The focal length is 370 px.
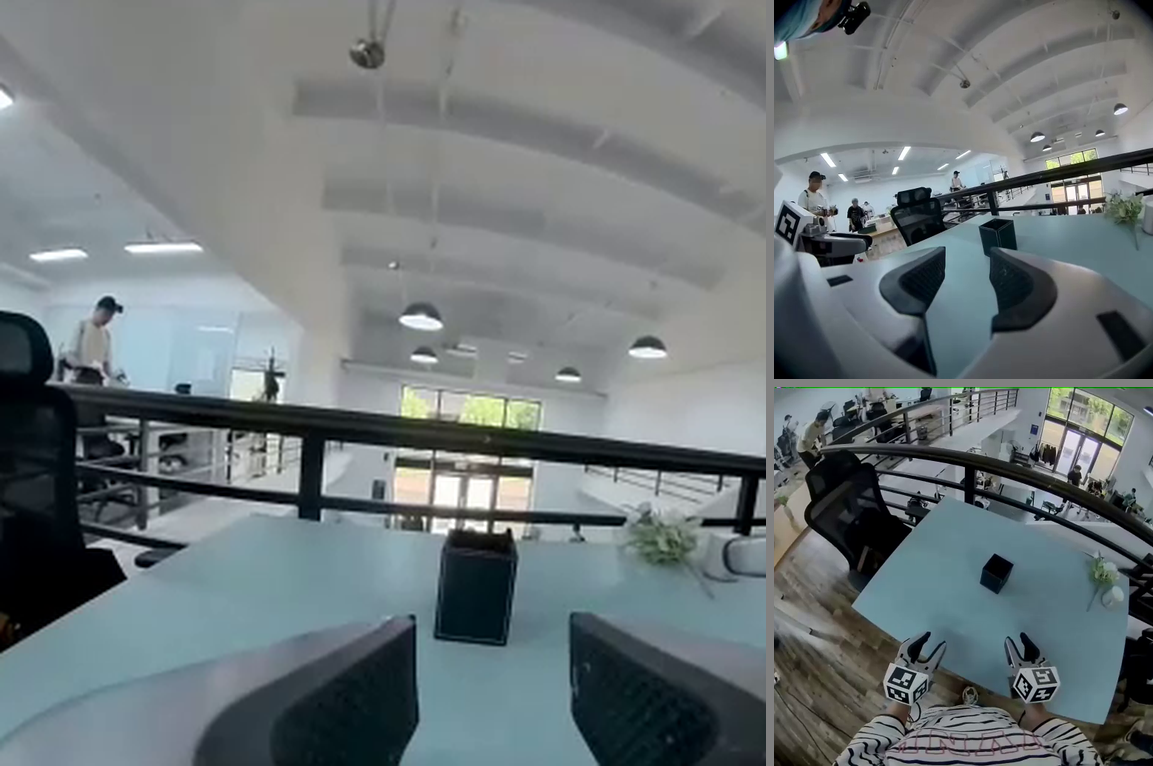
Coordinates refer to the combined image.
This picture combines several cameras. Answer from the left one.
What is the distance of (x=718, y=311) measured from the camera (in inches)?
165.35

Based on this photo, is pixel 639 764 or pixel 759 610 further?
pixel 759 610

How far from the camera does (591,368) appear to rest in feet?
21.500

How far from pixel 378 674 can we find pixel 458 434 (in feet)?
2.860

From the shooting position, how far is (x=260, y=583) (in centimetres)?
53.5

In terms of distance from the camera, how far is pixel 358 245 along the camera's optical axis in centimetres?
579.8

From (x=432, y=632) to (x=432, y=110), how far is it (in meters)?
4.127

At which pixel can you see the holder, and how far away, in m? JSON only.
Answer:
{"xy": [478, 591], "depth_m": 0.379}

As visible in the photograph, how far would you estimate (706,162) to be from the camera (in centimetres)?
259.0

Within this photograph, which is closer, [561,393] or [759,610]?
[759,610]

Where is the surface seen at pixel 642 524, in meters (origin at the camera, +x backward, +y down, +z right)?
(-0.657, 0.321, 0.579)

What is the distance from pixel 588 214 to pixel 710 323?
277.3 cm

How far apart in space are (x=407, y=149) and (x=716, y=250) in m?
4.233

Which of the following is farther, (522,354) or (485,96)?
(522,354)

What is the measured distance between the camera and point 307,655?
0.070 m

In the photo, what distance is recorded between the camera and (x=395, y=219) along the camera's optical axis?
5007 millimetres

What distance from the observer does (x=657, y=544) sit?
611 millimetres

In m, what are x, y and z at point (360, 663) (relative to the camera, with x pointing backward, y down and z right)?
(-0.070, 0.061, -0.009)
